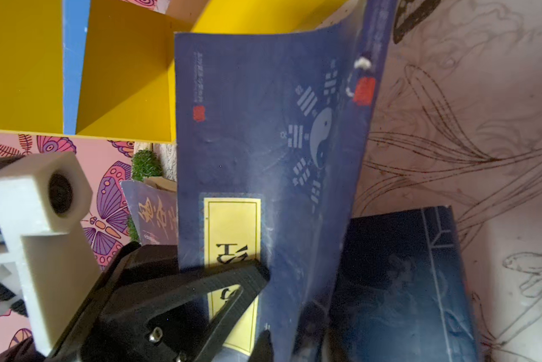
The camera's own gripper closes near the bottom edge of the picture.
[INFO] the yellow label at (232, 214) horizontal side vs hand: Left.
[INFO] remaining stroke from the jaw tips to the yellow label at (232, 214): 0.069 metres.
